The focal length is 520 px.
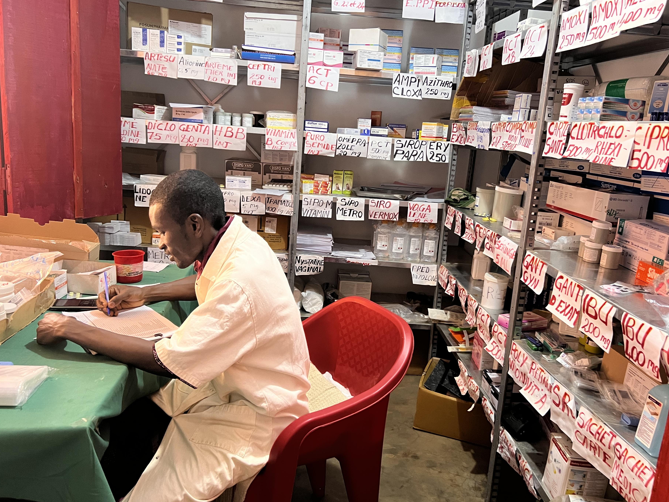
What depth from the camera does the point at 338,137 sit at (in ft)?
10.9

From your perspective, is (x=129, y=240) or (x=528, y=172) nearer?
(x=528, y=172)

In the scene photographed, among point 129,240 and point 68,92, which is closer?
point 68,92

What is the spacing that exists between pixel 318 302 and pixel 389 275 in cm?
77

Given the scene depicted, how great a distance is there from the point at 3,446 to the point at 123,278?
113cm

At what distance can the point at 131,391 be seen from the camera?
1.56 meters

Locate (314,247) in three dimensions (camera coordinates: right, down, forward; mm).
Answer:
(-135, -21, 3574)

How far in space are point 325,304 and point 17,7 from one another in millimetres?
2444

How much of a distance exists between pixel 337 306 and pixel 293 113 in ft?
5.81

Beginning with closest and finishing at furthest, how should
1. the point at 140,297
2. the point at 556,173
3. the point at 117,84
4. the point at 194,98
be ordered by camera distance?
the point at 140,297 < the point at 556,173 < the point at 117,84 < the point at 194,98

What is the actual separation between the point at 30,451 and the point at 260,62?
2575 mm

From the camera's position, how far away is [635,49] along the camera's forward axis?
2.20m

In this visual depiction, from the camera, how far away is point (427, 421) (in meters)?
2.92

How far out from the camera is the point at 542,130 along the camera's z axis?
197cm

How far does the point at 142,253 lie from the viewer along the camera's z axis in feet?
7.63

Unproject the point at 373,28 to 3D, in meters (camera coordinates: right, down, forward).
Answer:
(0.25, -1.44, 3.33)

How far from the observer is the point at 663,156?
1.31 meters

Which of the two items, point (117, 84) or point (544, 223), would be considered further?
point (117, 84)

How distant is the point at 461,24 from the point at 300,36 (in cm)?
122

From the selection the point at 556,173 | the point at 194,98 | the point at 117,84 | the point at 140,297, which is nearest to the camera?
the point at 140,297

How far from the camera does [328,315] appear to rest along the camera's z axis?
213 centimetres

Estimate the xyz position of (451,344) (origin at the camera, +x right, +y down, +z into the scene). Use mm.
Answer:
(703, 562, 3091)

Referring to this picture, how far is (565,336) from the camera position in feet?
6.91
